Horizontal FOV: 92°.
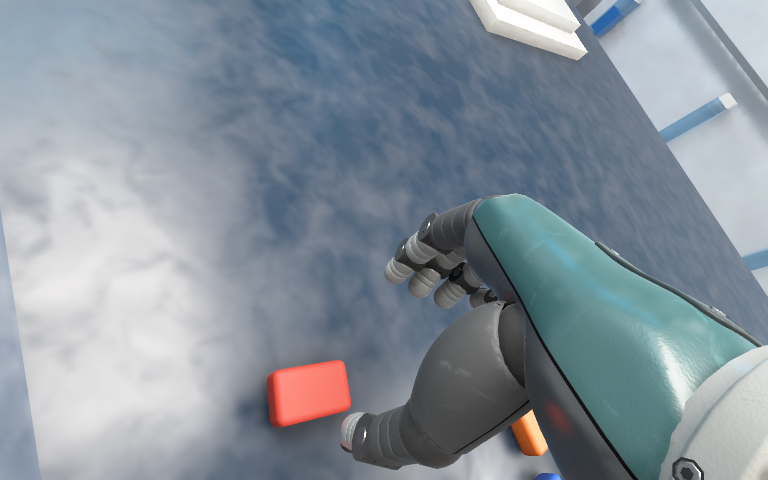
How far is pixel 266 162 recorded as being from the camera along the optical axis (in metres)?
0.326

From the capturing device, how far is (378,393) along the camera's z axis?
0.954 ft

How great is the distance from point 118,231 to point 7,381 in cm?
9.6

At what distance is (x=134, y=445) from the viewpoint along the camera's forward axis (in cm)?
20.3

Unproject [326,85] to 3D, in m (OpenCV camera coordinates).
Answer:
(-0.063, -0.170, 0.411)

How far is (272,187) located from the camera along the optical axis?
1.046 ft

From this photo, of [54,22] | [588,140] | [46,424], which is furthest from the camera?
[588,140]

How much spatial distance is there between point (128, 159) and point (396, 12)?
46.2 centimetres

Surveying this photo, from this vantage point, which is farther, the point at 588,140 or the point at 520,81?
the point at 588,140

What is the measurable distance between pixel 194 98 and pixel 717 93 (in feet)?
7.942

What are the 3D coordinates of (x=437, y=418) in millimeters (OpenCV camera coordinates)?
(15, 50, 104)

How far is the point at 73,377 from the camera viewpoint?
0.661ft

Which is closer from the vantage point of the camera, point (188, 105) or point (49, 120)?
point (49, 120)

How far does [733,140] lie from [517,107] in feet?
6.170

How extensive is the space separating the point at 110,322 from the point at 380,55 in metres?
0.429

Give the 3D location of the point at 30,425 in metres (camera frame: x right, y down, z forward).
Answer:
(-0.176, 0.092, 0.186)

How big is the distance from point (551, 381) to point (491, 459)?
0.978ft

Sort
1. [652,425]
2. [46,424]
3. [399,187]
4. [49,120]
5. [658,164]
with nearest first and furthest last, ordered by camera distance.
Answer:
1. [652,425]
2. [46,424]
3. [49,120]
4. [399,187]
5. [658,164]

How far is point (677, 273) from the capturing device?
722 mm

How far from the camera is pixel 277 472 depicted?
0.764ft

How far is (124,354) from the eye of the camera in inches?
8.56

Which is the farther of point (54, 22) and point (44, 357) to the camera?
point (54, 22)

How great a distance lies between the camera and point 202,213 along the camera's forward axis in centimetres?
27.7
